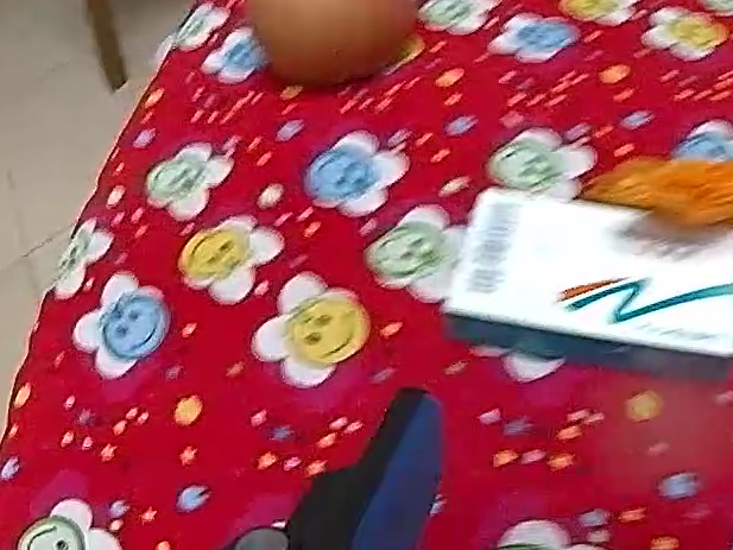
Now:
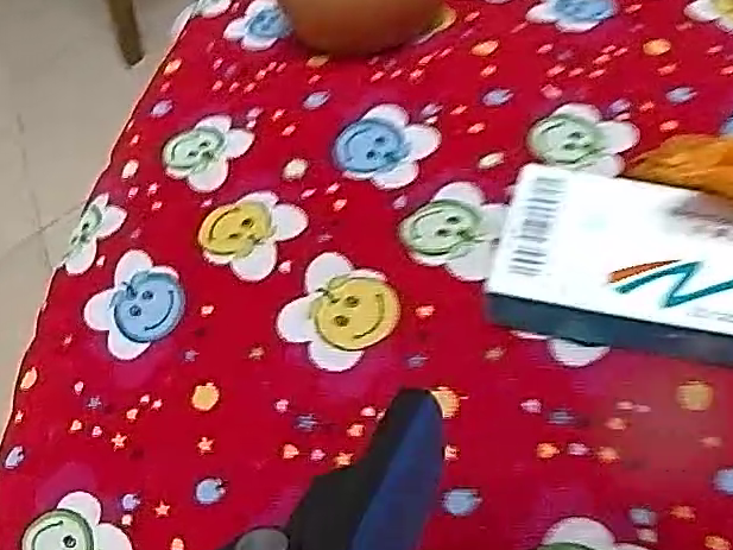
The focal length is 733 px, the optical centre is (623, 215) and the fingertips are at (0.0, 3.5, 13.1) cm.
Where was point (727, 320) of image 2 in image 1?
[672, 334]
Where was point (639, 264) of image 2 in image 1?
[588, 283]
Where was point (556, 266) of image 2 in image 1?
[511, 286]
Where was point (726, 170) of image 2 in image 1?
[667, 194]
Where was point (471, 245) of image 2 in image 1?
[434, 266]
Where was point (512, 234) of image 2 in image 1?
[470, 257]
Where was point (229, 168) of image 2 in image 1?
[209, 195]
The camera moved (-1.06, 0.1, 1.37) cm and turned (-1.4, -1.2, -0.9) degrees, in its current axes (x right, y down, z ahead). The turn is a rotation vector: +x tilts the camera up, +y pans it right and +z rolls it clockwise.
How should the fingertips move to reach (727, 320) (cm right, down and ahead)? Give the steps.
In image 1: (672, 334)
Lens distortion: small
With the camera's turn undone = (672, 334) rotated by (1.4, 1.2, 0.9) degrees = (686, 317)
Shift in x = 686 - 727 = -41 px
Pixels from centre = 686 - 623 = 63 px
Depth = (focal length * move right - pixels from centre * move ahead) / shift = (733 * (-1.06) - 63 * 1.37) / (-41) = (-776.98 - 86.31) / (-41) = -863.29 / (-41) = 21.1 cm
Right of the camera = (x - centre x) * depth / focal length = (727 - 623) * 21.1 / 733 = 3.0 cm
Down from the camera = (y - centre y) * depth / focal length = (320 - 215) * 21.1 / 733 = 3.0 cm
Offset = (right, down, depth) - fingertips = (3.0, 3.0, 21.1) - (0.0, 3.5, 13.1) = (3.0, -0.5, 8.0) cm
If I closed now, would that point be between the fingertips? no
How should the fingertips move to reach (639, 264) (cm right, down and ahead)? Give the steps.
In image 1: (588, 283)
Lens distortion: small
With the camera's turn undone = (588, 283) rotated by (1.4, 1.2, 0.9) degrees = (603, 264)
Shift in x = 603 - 639 = -36 px
Pixels from centre = 603 - 623 = -20 px
Depth = (focal length * move right - pixels from centre * move ahead) / shift = (733 * (-1.06) - (-20) * 1.37) / (-36) = (-776.98 - (-27.4)) / (-36) = -749.58 / (-36) = 20.8 cm
Right of the camera = (x - centre x) * depth / focal length = (639 - 623) * 20.8 / 733 = 0.5 cm
Down from the camera = (y - centre y) * depth / focal length = (264 - 215) * 20.8 / 733 = 1.4 cm
Offset = (right, down, depth) - fingertips = (0.5, 1.4, 20.8) - (0.0, 3.5, 13.1) = (0.5, -2.1, 7.7) cm
If I closed now, would that point be between the fingertips? no
